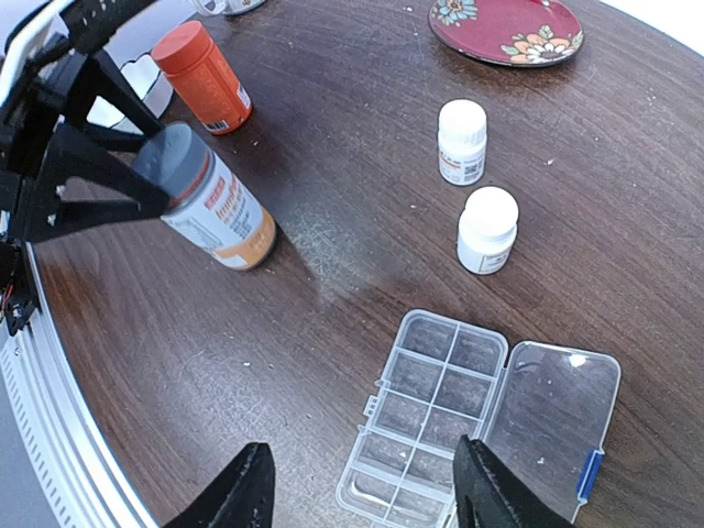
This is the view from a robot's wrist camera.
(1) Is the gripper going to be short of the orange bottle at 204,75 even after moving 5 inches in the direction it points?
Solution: yes
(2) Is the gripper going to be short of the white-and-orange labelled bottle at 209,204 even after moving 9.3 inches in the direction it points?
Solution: no
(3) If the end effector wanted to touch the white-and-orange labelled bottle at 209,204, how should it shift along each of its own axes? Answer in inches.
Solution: 3.5 left, then 1.4 up, then 5.4 forward
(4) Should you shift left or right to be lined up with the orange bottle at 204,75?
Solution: left
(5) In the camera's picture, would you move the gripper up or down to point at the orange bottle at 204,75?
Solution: up
